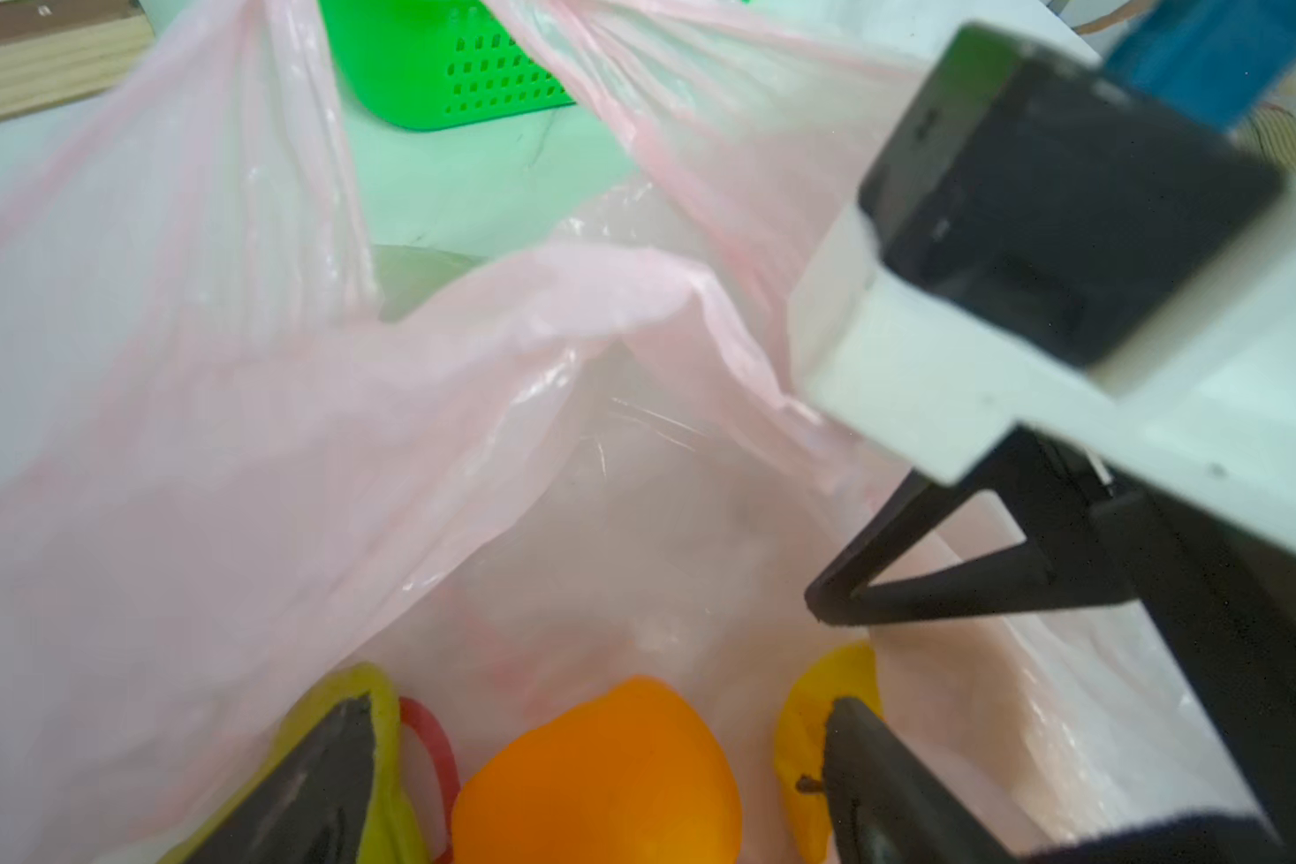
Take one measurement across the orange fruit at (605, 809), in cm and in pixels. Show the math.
True span ~ 7.1 cm
Opposite edges: (454, 809), (741, 809)
Span in pixels = 741 - 454 = 287 px
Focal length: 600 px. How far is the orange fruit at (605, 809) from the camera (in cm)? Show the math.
Distance = focal length * true span / span in pixels = 600 * 7.1 / 287 = 14.8 cm
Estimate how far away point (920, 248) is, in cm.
6.6
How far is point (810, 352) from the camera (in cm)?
8.1
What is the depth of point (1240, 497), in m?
0.072
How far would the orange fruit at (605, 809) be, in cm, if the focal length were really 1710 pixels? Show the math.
Distance = focal length * true span / span in pixels = 1710 * 7.1 / 287 = 42.3 cm
